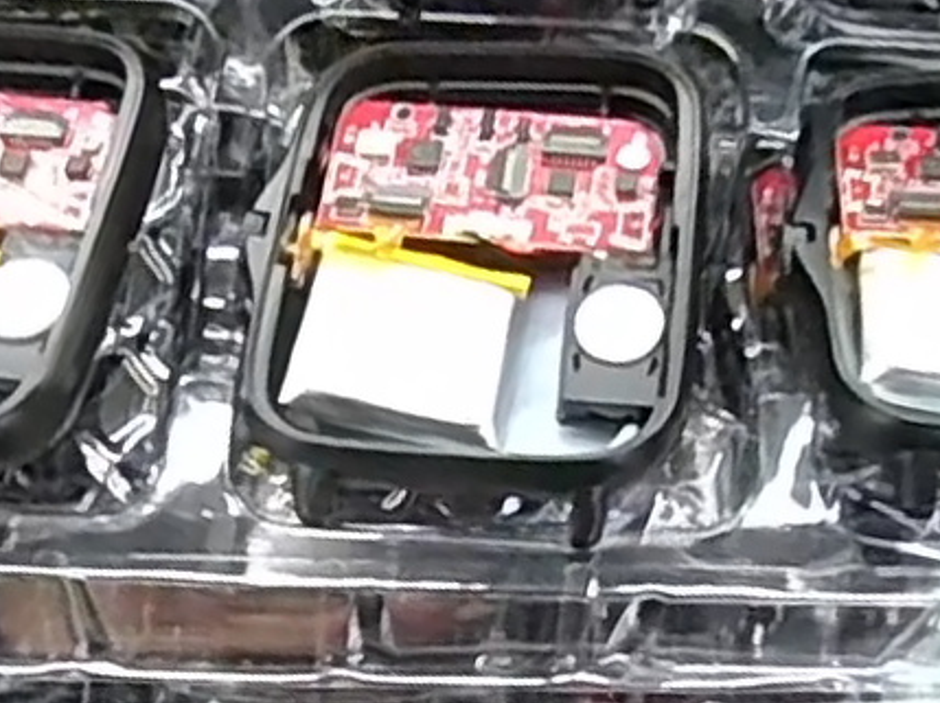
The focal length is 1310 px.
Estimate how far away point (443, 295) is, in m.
0.112
